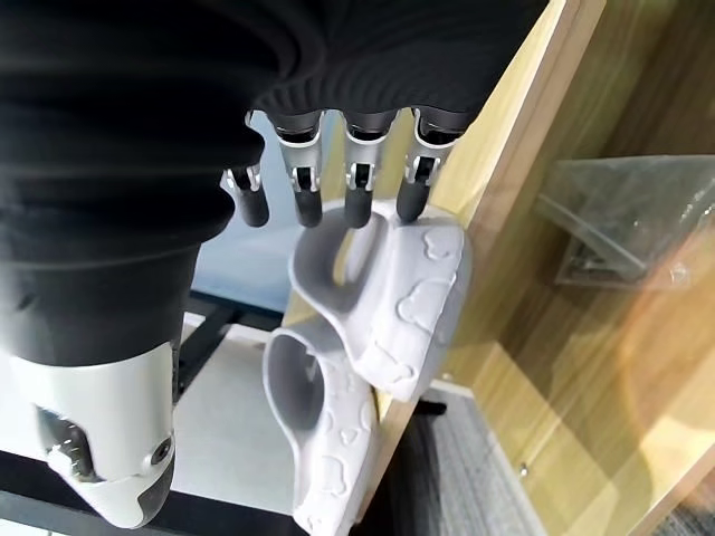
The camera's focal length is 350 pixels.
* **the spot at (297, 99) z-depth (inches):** 2.9
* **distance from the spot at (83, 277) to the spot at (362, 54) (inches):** 2.3
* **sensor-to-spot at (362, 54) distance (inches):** 2.4
